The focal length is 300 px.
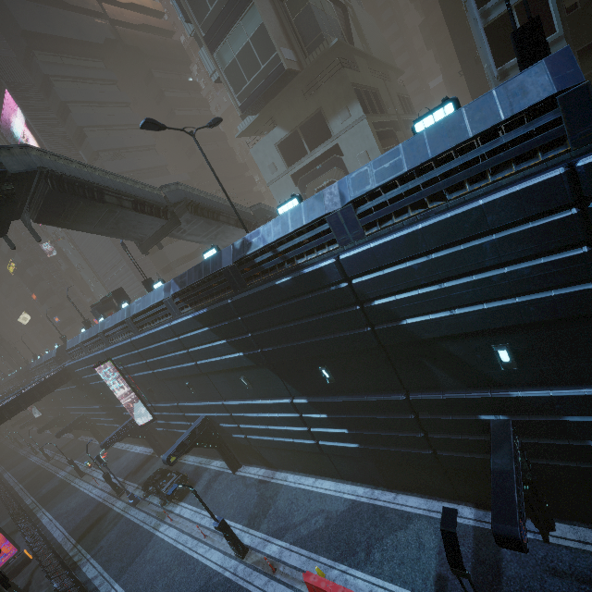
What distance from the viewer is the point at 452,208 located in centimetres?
793

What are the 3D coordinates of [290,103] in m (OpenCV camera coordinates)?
(-0.47, -17.72, 27.20)

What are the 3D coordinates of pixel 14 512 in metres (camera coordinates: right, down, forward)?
(-31.31, 24.11, 32.91)

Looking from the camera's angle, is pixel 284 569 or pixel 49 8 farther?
pixel 49 8

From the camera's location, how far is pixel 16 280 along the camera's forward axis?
6981 centimetres

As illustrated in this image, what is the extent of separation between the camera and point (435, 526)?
40.5 ft

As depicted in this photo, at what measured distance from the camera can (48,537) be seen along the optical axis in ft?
85.8

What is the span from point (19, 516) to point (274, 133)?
48171mm

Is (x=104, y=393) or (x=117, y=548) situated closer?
(x=117, y=548)

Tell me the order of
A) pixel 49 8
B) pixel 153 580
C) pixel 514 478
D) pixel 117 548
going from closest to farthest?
pixel 514 478 → pixel 153 580 → pixel 117 548 → pixel 49 8

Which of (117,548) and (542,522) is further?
(117,548)

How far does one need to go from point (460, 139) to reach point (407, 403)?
903 cm

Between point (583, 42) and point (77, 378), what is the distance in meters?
48.7

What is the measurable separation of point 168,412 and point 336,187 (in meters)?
22.6

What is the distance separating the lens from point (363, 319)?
10.6 m

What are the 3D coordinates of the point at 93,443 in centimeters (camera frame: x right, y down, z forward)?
(-2887, 2107, 4228)

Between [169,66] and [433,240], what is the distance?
5913cm

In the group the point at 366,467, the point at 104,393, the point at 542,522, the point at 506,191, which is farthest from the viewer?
the point at 104,393

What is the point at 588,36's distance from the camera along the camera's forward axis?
14.9 metres

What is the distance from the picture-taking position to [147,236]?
2008 cm

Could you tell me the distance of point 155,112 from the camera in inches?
1905

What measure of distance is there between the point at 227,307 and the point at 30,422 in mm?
68891

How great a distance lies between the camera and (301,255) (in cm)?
1138
